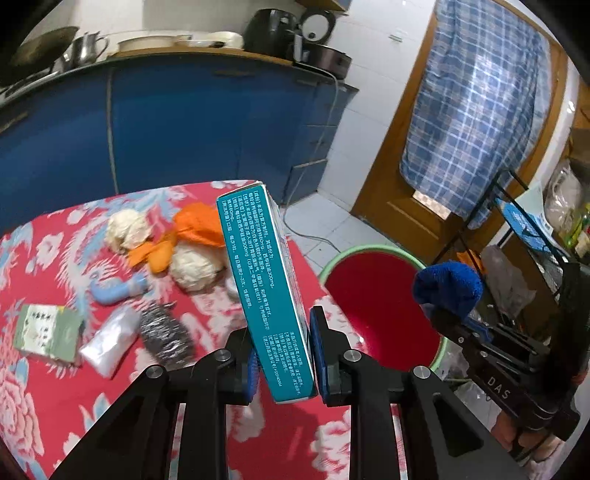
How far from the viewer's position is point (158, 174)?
21.72 inches

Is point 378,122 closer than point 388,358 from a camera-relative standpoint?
No

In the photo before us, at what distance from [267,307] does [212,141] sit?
715 mm

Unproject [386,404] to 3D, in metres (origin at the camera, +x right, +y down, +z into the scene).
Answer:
(0.028, 0.044, 0.051)

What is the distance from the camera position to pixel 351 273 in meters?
0.417

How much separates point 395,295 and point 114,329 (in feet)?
1.530

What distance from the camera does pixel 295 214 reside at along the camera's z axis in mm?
1333

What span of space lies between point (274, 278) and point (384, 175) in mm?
1368

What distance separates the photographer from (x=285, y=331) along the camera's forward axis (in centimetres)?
8.1

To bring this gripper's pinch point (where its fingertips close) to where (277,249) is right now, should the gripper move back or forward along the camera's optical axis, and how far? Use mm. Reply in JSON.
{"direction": "back", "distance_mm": 50}

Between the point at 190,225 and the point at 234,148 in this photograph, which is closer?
the point at 190,225

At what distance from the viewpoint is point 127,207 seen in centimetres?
28.6

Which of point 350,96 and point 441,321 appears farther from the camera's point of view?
point 350,96

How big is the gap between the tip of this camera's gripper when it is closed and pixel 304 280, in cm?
14.7

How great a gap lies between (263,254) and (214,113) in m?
0.678

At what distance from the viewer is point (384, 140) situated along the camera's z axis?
111.8cm

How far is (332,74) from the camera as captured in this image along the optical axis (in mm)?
874

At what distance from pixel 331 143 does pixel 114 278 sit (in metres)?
1.397

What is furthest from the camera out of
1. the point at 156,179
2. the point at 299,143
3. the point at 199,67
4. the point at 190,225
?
the point at 299,143

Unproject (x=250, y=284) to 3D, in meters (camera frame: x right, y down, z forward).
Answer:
(-0.014, 0.011, 0.081)

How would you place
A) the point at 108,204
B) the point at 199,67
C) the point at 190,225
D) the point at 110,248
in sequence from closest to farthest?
1. the point at 190,225
2. the point at 110,248
3. the point at 108,204
4. the point at 199,67

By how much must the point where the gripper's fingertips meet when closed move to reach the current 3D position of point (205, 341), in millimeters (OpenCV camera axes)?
(-79, 50, 64)

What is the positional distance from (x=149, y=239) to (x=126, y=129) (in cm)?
37.9

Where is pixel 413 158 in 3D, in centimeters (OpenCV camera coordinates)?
(68.7, -52.4, 105.3)

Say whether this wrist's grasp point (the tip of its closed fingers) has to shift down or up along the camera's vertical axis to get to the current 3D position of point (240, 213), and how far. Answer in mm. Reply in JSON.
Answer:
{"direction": "up", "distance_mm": 49}

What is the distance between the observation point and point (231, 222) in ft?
0.265

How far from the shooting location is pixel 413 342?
0.378 metres
